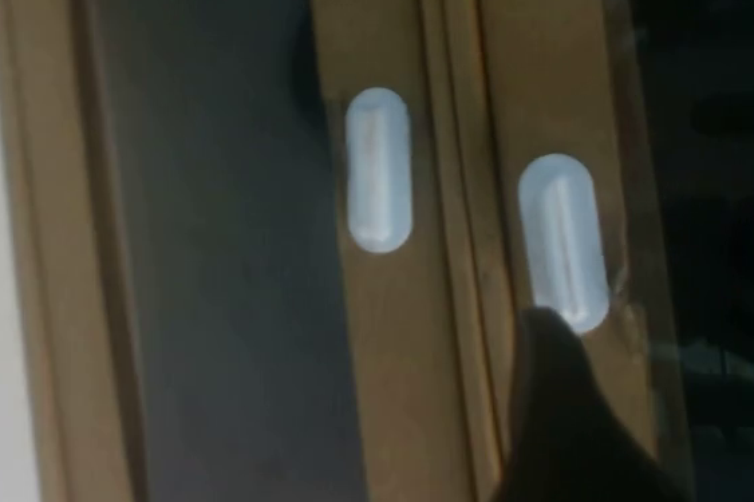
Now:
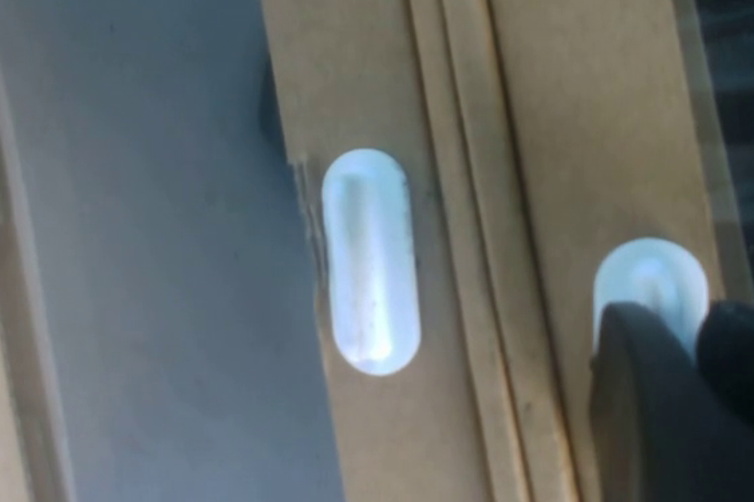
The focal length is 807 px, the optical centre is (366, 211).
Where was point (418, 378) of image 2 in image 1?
[409, 252]
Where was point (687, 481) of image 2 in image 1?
on the gripper
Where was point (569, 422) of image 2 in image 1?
[512, 282]
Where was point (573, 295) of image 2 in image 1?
[519, 194]
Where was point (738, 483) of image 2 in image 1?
on the gripper
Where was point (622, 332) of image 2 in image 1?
on the gripper
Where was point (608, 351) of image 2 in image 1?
on the gripper
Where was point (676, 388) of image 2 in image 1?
on the gripper
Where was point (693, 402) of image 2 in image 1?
on the gripper
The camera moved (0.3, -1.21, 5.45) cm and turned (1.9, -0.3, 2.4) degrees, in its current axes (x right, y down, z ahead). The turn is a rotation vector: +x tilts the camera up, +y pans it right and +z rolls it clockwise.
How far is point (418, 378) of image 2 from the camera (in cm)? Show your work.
Match in image 1: (409, 252)
Lens distortion: small
With the camera's turn undone = (409, 252) rotated by (-1.9, 0.3, -2.4) degrees = (416, 277)
Parallax in y = 277 - 378 = -101 px
Pixels from centre = 277 - 211 = 66 px
Depth = (focal length * move down - pixels from centre * move ahead) / parallax = (807 * (-1.21) - 66 * 5.45) / (-101) = (-976.47 - 359.7) / (-101) = -1336.17 / (-101) = 13.2 cm
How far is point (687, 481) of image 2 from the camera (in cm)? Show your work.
Match in image 1: it moves with the camera, so can't triangulate
Estimated depth ≈ 7.0 cm
